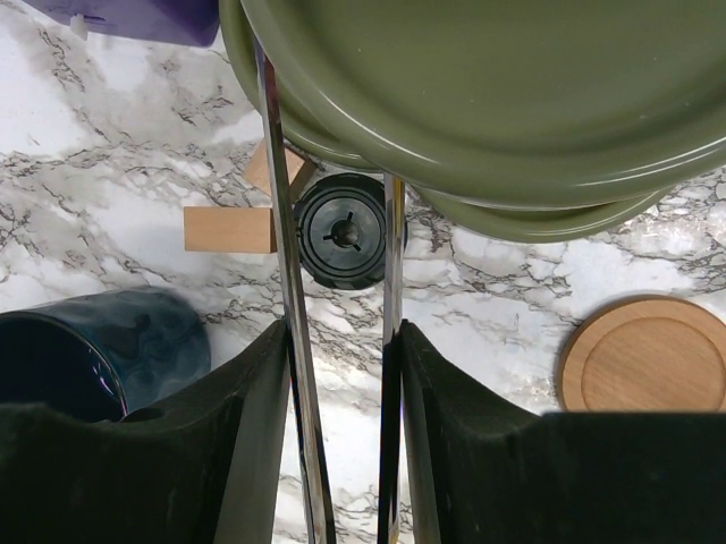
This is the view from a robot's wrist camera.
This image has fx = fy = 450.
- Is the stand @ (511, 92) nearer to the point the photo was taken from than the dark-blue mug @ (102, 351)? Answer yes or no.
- Yes.
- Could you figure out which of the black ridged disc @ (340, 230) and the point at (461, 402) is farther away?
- The black ridged disc @ (340, 230).
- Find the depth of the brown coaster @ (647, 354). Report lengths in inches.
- 8.9 in.
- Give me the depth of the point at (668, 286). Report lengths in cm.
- 22.6 cm.
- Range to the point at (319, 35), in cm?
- 9.6 cm.
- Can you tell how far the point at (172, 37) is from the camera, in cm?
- 23.5 cm.
